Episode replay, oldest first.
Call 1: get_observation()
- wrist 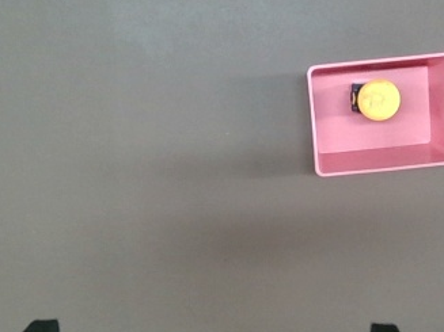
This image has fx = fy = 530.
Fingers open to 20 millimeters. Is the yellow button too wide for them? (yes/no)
yes
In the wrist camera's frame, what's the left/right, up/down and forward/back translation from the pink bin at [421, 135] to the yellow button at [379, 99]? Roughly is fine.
67 millimeters left, 32 millimeters up and 86 millimeters back
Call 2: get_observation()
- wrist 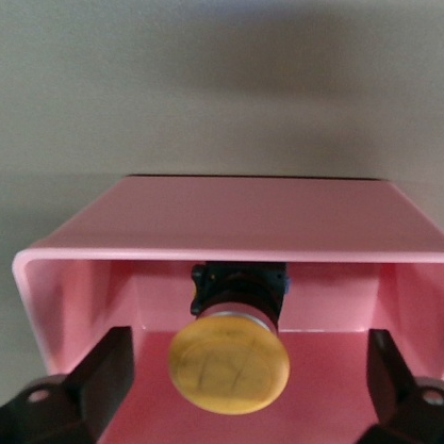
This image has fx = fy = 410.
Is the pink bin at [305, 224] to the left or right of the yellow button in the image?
right
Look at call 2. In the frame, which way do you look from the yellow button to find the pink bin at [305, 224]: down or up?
up
